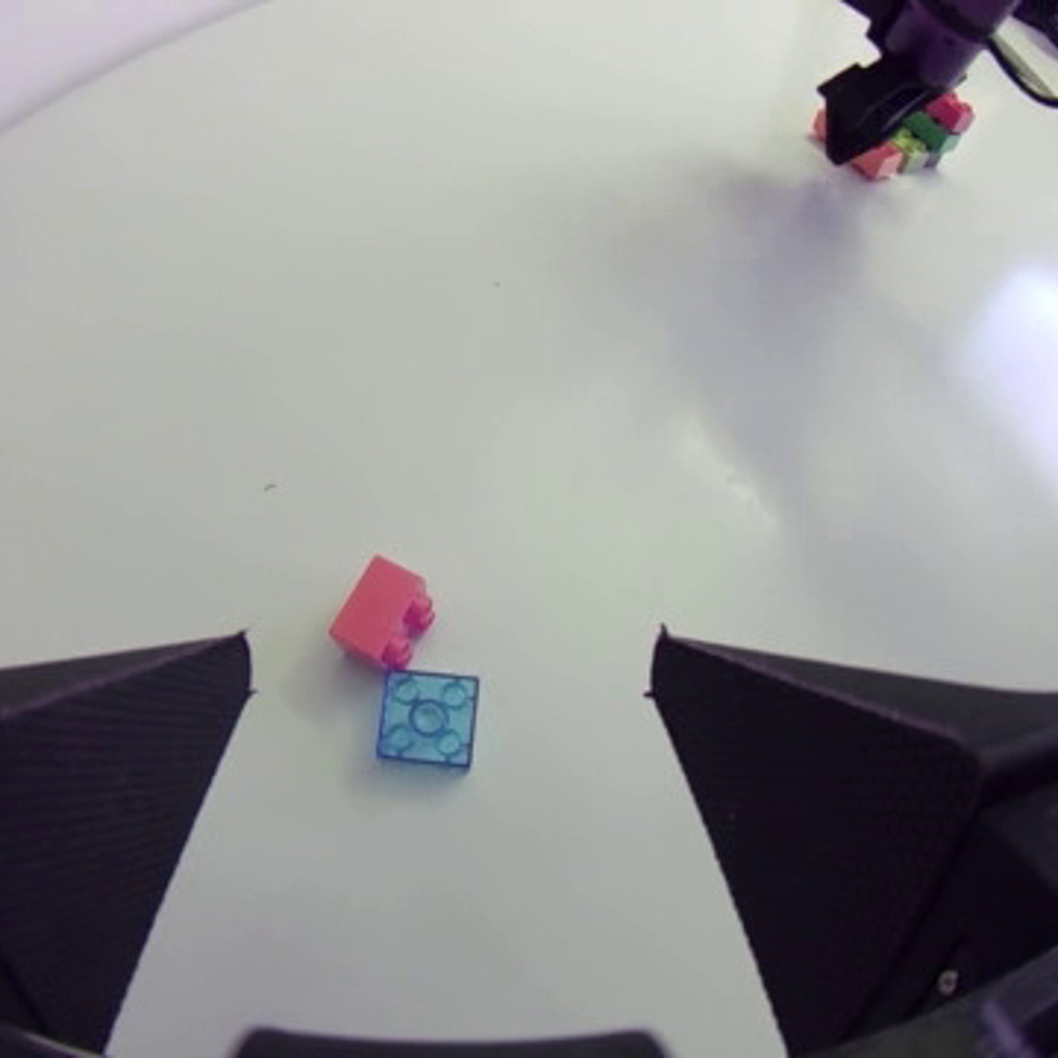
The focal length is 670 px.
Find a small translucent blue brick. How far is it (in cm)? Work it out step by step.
Position in the image: (427, 715)
Edge pixels: (383, 713), (474, 722)
Size in pixels = sqrt((474 - 383)^2 + (722 - 713)^2) = 91 px
Physical size: about 3.0 cm
Distance from the camera = focal length * physical size / size in pixels = 670 * 3.0 / 91 = 22.1 cm
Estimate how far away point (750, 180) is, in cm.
35.9
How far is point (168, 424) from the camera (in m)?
0.29
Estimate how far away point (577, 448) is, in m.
0.27
